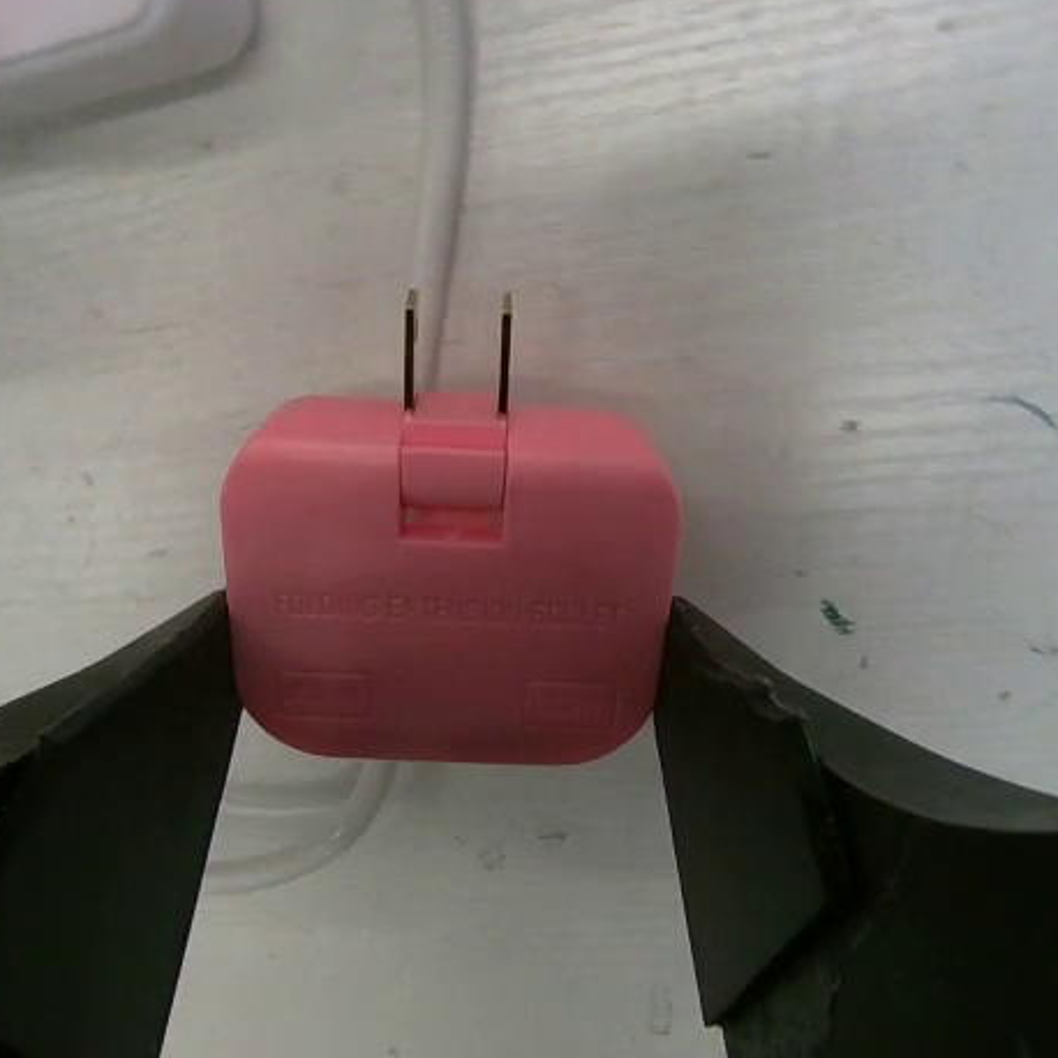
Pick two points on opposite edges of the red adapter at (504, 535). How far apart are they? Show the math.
Physical span ≈ 6.4 cm
Edges: (221, 527), (678, 540)
Apparent span = √((678 - 221)² + (540 - 527)²) = 457 px
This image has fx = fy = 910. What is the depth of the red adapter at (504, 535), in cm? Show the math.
Depth = focal length × physical span / apparent span = 910 × 6.4 / 457 = 12.7 cm
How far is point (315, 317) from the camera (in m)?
0.159
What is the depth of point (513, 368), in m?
0.155
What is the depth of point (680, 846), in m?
0.130
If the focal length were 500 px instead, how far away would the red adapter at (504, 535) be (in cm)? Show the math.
Depth = focal length × physical span / apparent span = 500 × 6.4 / 457 = 7.0 cm
